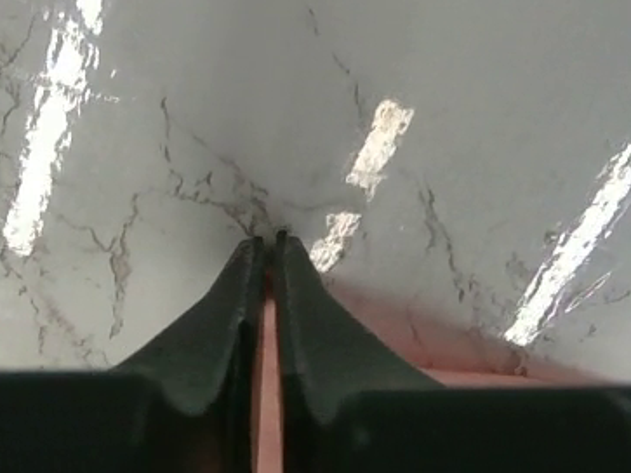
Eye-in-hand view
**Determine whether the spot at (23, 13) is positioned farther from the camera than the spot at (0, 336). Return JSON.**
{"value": false}

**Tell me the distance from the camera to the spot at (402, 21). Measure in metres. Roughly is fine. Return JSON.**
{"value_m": 0.13}

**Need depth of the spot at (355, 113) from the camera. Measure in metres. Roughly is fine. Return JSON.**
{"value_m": 0.14}

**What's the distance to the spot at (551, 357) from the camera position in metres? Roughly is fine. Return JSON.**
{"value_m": 0.18}

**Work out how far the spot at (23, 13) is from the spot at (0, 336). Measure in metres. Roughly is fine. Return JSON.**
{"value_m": 0.08}

